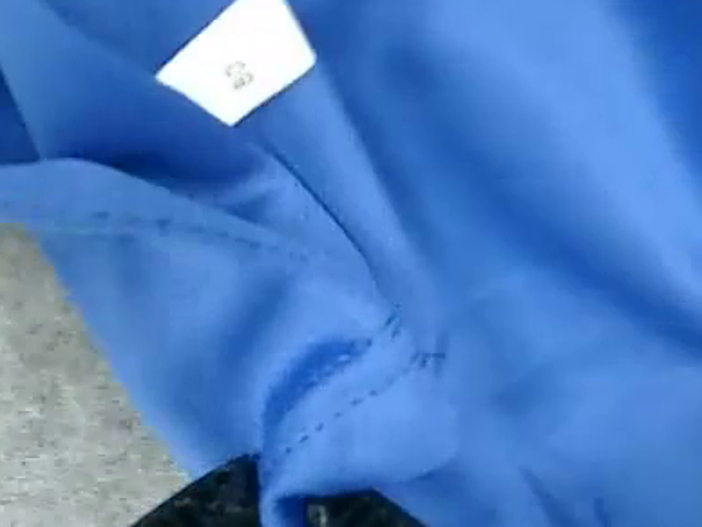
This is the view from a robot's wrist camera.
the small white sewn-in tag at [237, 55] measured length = 2.1cm.
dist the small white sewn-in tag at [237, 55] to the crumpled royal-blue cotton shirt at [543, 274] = 6.2cm.
